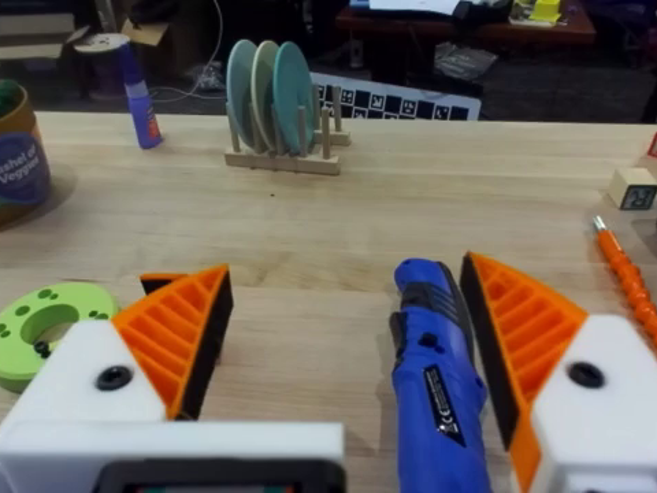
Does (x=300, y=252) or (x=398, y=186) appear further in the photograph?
(x=398, y=186)

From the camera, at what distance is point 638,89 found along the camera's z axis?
2604mm

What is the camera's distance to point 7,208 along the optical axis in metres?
0.470

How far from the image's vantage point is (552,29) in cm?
127.1

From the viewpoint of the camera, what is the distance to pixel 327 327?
0.377m

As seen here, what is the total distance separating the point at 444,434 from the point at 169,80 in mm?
3341

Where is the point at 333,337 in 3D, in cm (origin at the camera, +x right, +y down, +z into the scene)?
(0.4, 6.7, 37.0)

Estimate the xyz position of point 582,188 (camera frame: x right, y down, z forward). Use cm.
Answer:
(26.5, -6.1, 51.8)

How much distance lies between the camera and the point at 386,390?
1.099ft

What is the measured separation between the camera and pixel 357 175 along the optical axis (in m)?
0.542

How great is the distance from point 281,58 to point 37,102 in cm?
307.5

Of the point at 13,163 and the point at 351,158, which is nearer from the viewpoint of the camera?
the point at 13,163

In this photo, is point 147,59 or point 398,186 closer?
point 398,186

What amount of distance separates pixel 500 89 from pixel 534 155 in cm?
198.4

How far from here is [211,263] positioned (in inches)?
17.19

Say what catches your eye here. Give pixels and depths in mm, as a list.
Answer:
- blue screwdriver (437, 377): 291 mm
- thin orange stick (648, 308): 368 mm

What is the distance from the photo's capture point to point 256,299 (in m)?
0.402

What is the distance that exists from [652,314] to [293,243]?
29.0 centimetres
